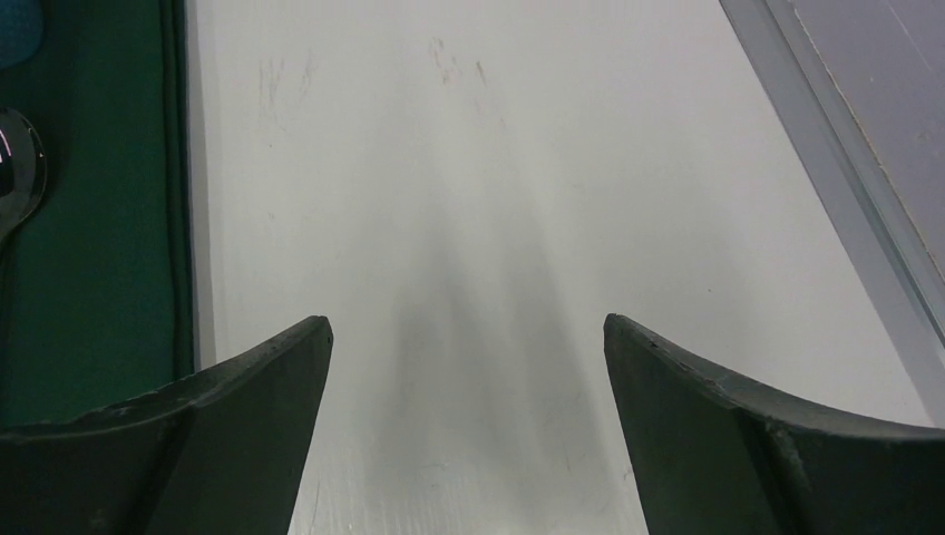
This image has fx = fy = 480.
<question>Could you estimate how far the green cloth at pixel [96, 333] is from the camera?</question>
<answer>19.3 centimetres.</answer>
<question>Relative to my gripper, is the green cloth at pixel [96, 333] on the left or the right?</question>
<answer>Left.</answer>
